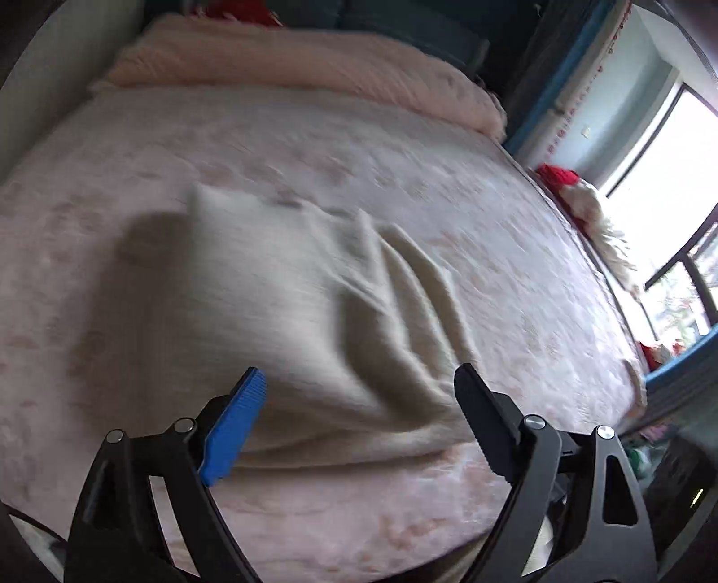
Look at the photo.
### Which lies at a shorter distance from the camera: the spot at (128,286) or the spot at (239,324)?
The spot at (239,324)

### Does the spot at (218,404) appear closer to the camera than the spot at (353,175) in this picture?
Yes

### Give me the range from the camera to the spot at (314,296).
~197 mm

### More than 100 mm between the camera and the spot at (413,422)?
Yes

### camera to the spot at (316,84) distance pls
~683 mm

